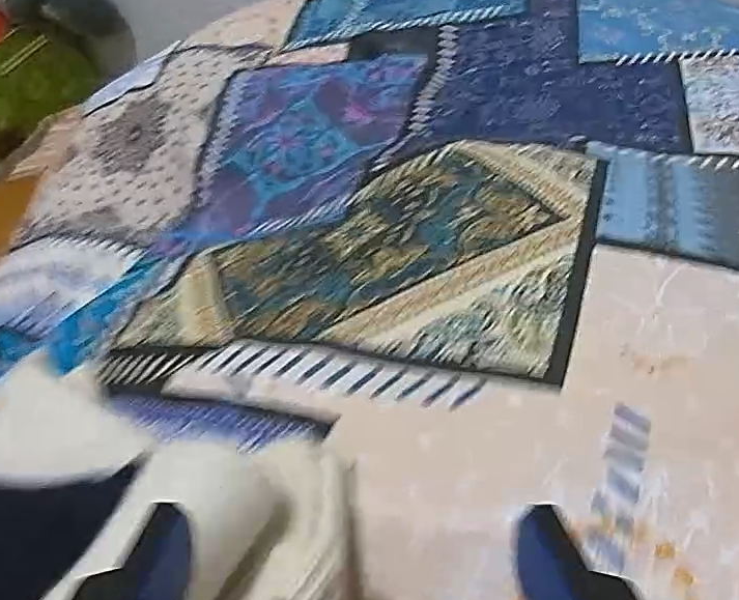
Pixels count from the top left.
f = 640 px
Please identify which of the spot at (388,270) and the spot at (378,477) is nearest the camera. Tell me briefly.
The spot at (378,477) sits closer.
Please identify which of the spot at (567,486) and the spot at (390,392) is nearest the camera. Tell me briefly.
The spot at (567,486) sits closer.
Please identify which of the spot at (496,76) and the spot at (240,364) is nearest the camera. Tell me briefly.
The spot at (240,364) sits closer.
Depth reading at the spot at (257,420)? Answer in millimetres. Tell me briefly.
It's 230 mm away.
How far is the spot at (257,420) located from the spot at (390,392)? Answer in millimetres. Tell me briefly.
Just about 50 mm.
